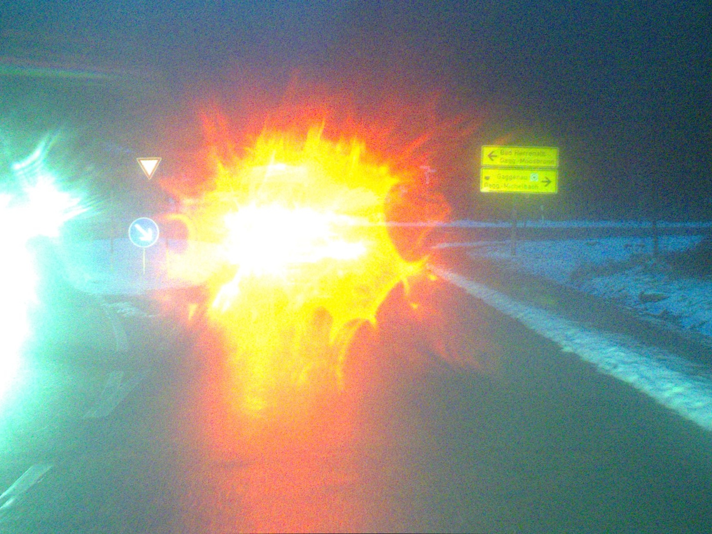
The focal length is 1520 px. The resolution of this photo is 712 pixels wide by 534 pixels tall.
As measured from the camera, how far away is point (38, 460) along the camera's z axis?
31.5 ft

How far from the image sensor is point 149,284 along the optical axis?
30701 mm

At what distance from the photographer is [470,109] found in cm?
4369

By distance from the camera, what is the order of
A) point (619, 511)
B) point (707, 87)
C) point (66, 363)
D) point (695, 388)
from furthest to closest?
point (707, 87) → point (66, 363) → point (695, 388) → point (619, 511)

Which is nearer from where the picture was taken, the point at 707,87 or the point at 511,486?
the point at 511,486

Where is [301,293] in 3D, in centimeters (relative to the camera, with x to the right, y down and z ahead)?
(-85, 41, 2349)

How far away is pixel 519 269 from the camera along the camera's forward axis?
43777 mm

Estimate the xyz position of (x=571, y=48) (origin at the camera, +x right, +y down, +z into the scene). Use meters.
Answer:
(6.10, -6.15, 43.23)

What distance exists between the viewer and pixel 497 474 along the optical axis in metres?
9.28

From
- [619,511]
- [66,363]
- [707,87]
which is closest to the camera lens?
[619,511]

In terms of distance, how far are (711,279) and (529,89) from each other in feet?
39.9

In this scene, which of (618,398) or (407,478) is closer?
(407,478)

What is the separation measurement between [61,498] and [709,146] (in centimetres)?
2266

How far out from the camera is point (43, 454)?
1015 cm

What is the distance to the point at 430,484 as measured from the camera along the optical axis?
8889 mm

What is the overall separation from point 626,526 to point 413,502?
120 centimetres

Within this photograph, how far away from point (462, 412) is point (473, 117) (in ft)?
106

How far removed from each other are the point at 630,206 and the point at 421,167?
604 cm

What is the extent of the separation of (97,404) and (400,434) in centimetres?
296

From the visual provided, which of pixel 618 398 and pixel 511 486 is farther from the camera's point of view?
pixel 618 398

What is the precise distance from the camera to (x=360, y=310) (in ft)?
77.6

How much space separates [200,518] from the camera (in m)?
7.84

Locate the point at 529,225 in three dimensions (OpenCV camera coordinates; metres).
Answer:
(4.97, -1.17, 43.72)
